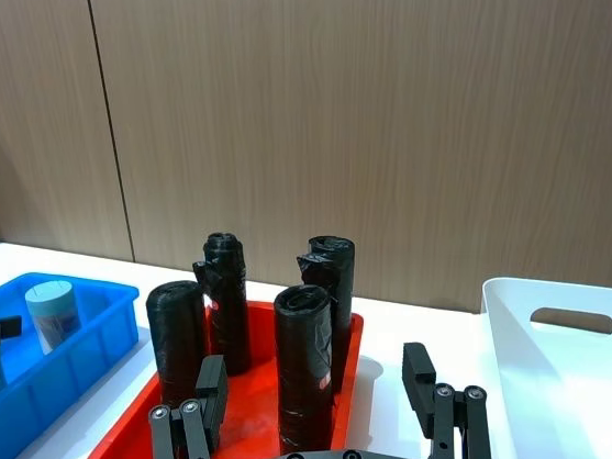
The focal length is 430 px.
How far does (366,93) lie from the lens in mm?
537

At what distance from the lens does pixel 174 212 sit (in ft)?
2.255

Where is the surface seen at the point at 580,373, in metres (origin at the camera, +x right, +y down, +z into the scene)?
(0.295, 0.155, 0.462)

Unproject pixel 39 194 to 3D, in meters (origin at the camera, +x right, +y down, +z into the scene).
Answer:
(-0.474, -0.062, 0.761)

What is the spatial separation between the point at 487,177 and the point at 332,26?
0.865ft

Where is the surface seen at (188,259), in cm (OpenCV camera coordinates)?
(-19.4, 5.0, 71.4)

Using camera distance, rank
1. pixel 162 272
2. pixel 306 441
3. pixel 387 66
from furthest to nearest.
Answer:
pixel 162 272 > pixel 387 66 > pixel 306 441

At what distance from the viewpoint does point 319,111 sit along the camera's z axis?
1.849 feet

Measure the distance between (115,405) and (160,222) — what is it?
1.063 feet

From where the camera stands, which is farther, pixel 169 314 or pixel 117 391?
pixel 117 391

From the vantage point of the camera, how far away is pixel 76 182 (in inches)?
28.60

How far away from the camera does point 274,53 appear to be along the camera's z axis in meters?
0.555

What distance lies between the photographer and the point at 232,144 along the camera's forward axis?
24.31 inches

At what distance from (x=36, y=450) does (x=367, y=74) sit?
526mm

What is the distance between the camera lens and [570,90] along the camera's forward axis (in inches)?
18.42

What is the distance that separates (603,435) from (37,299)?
1.949ft

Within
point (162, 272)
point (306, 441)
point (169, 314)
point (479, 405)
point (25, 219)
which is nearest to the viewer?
point (479, 405)

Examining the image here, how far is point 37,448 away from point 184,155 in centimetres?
40.7

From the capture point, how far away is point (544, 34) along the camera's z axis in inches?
17.94

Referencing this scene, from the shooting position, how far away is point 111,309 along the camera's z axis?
0.484m

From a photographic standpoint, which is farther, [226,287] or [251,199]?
[251,199]

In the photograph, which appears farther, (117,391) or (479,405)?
(117,391)

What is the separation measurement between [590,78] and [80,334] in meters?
0.598
